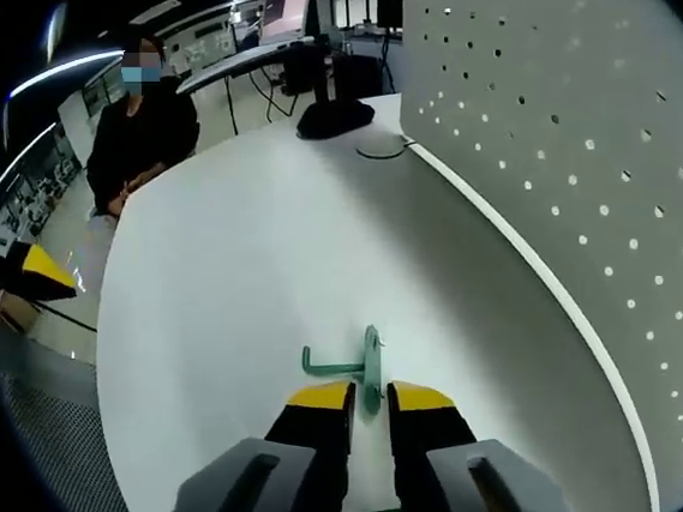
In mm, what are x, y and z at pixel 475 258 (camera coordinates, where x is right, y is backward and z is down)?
(93, -159, 1)

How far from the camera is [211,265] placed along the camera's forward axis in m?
0.184

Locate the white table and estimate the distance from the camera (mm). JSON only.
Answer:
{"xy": [208, 305], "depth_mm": 162}

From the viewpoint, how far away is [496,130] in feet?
0.443

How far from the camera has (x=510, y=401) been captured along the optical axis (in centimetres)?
10.0

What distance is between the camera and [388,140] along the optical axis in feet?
0.863

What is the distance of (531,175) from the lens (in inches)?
4.87

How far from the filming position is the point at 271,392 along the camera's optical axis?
123 millimetres

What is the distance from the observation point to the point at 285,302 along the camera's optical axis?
15.7 cm

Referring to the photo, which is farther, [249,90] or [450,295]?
[249,90]

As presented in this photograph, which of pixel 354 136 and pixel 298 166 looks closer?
pixel 298 166

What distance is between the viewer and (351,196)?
21.1cm

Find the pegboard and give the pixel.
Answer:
[592, 149]

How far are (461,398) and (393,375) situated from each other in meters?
0.040

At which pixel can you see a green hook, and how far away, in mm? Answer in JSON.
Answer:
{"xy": [367, 367], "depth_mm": 121}

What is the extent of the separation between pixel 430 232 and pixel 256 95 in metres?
3.778

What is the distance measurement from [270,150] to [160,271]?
0.616ft

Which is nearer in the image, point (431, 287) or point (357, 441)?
point (357, 441)

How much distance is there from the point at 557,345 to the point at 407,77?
0.261 meters

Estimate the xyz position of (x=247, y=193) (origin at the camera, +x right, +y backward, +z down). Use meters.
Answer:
(-0.093, -0.234, -0.061)
